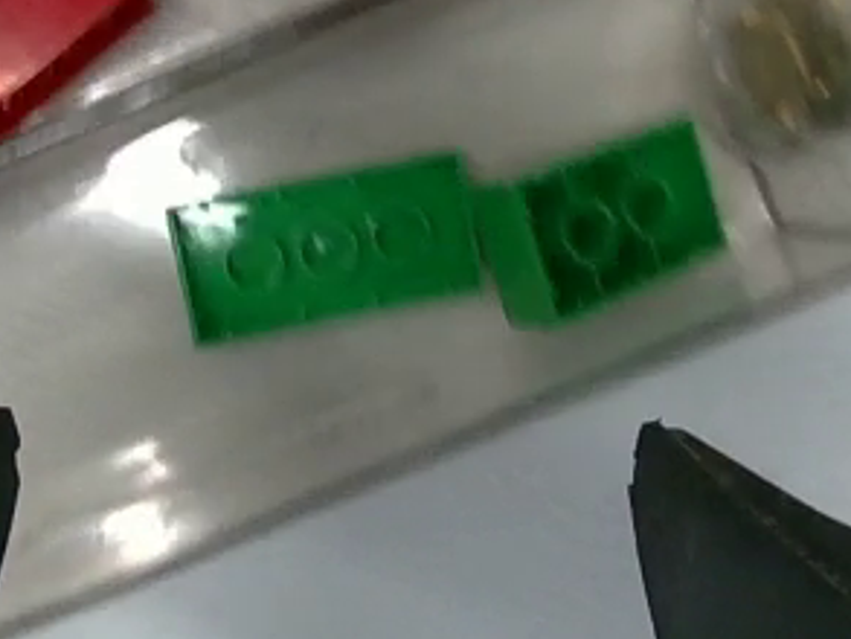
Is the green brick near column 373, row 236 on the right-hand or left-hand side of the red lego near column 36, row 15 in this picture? right
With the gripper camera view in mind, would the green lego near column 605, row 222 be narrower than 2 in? yes
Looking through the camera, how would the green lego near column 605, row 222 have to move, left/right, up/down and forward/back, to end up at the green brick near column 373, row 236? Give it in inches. 1.9 left / 0.1 down / 0.3 forward
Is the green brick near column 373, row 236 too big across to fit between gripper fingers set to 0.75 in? yes
